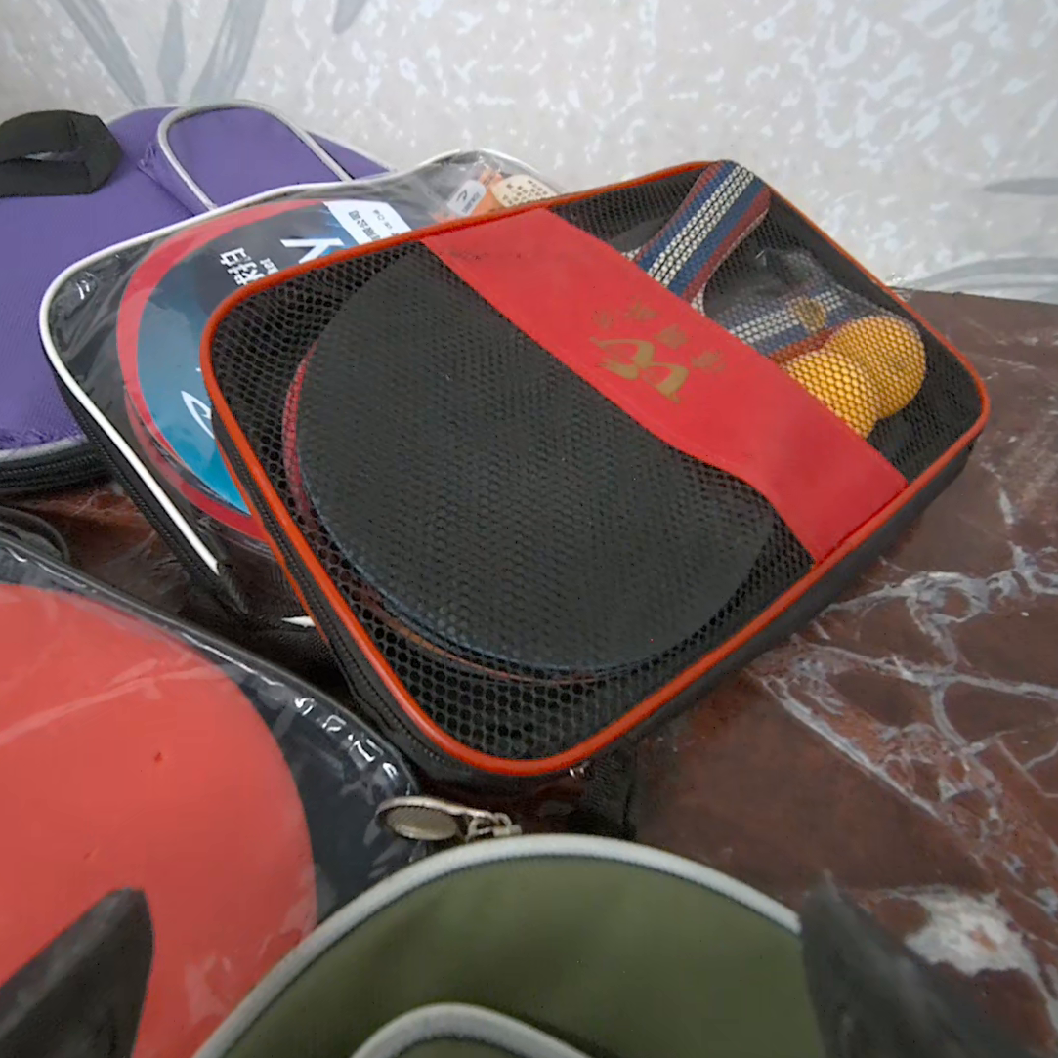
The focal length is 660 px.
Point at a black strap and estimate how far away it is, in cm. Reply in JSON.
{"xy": [50, 152], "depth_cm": 28.0}
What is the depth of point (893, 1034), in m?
0.07
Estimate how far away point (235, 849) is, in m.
0.14
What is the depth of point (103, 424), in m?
0.21
